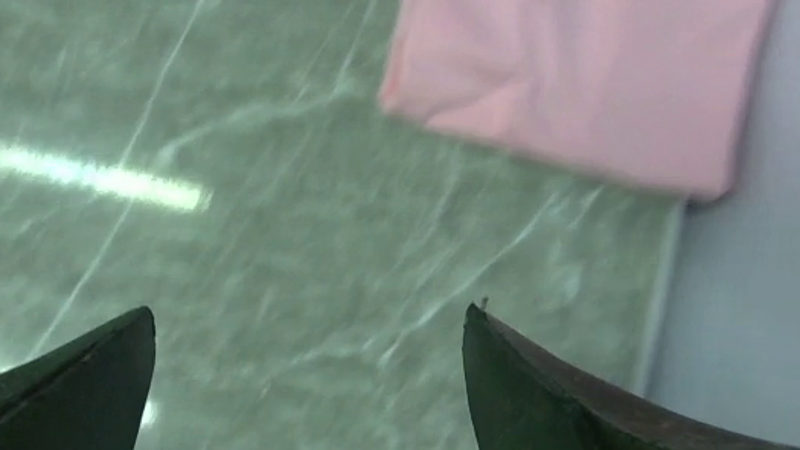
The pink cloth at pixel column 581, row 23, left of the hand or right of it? Right
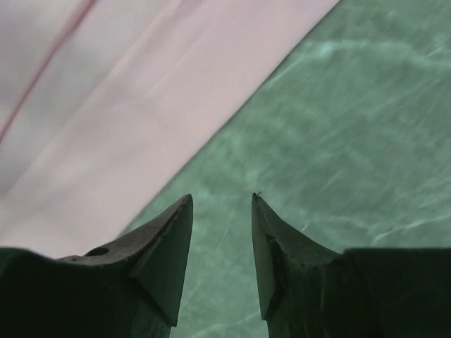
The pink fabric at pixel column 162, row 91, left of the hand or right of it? Left
